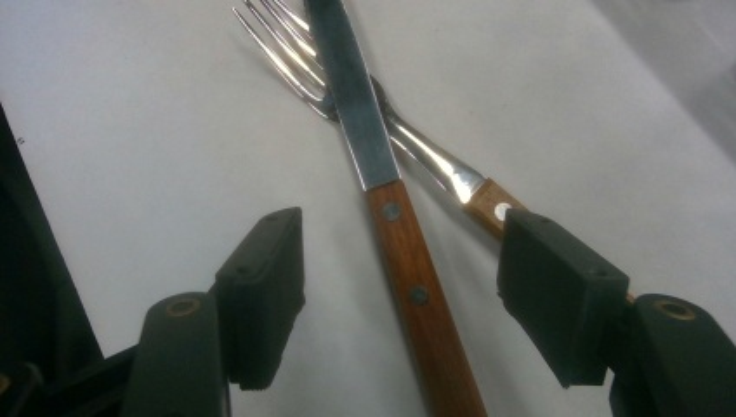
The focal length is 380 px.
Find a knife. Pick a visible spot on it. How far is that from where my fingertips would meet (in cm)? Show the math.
Where the fingertips would meet: pixel (397, 230), depth ≈ 11.2 cm
Knife: pixel (445, 374), depth ≈ 11.0 cm
Forward = object depth − fingertip depth = 11.0 − 11.2 = -0.2 cm
Right of the fingertips ≈ 1.4 cm
Down from the fingertips ≈ 4.2 cm
Distance = √(forward² + right² + down²) = √((-0.2)² + 1.4² + 4.2²) = 4.4 cm
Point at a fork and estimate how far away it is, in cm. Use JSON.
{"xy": [483, 198], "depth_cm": 11.8}
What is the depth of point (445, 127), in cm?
13.7
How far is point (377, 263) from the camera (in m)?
0.129
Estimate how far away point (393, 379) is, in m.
0.121
